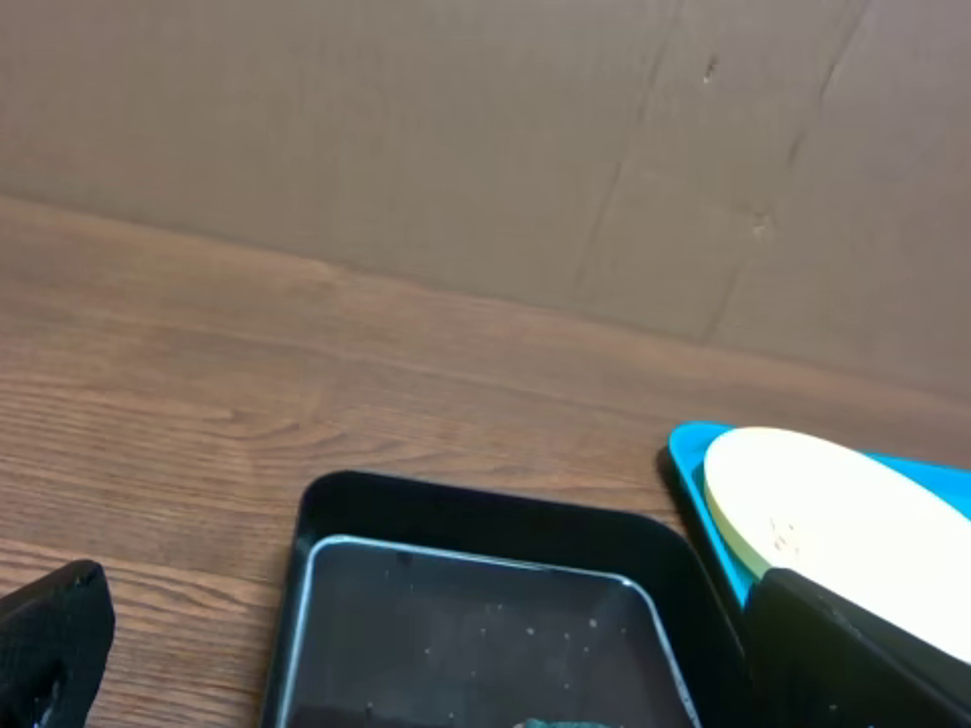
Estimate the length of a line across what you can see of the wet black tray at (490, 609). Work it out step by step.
Physical size ≈ 19.1 cm
Opposite edges: (284, 600), (717, 600)
Size in pixels = 717 - 284 = 433 px
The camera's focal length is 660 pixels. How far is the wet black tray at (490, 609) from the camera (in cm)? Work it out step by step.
Distance from the camera = focal length · physical size / size in pixels = 660 · 19.1 / 433 = 29.1 cm
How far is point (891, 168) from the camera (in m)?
0.568
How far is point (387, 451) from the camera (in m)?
0.392
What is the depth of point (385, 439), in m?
0.402
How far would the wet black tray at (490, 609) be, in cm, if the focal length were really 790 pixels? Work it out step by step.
Distance from the camera = focal length · physical size / size in pixels = 790 · 19.1 / 433 = 34.8 cm
